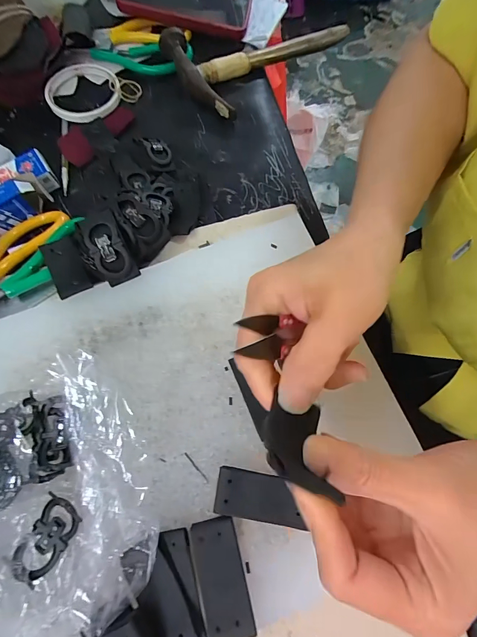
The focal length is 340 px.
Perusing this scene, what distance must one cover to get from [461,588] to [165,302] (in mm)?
232

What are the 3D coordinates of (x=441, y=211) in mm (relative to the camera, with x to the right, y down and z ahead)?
(163, -86, 269)

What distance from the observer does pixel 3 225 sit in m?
0.34

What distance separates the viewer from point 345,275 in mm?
170

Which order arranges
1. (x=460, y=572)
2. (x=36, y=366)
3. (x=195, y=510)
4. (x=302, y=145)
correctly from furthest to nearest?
(x=302, y=145), (x=36, y=366), (x=195, y=510), (x=460, y=572)

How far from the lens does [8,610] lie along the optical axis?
0.20 m

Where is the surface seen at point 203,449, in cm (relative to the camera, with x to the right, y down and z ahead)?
(-2.4, 9.0, 23.1)

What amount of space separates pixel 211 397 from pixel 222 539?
0.09 meters

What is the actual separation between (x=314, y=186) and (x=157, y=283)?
45.95 inches

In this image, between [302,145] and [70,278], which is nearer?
[70,278]

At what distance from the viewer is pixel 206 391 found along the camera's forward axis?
244 mm

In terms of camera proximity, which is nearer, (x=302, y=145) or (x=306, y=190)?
(x=306, y=190)

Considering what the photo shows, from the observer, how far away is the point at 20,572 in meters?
0.21

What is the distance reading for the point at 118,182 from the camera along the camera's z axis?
33.5 centimetres

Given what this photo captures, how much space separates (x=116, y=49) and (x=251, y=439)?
0.50m

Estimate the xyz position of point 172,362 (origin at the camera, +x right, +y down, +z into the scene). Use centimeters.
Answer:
(-4.9, 3.3, 25.1)

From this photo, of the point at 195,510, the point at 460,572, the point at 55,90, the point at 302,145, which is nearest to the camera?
the point at 460,572

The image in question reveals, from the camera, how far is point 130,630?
0.596ft

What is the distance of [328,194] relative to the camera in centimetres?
126.6

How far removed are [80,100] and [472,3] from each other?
1.333 feet

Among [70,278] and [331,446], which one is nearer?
[331,446]

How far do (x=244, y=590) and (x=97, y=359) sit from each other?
0.588ft

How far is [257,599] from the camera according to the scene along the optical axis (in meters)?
0.20
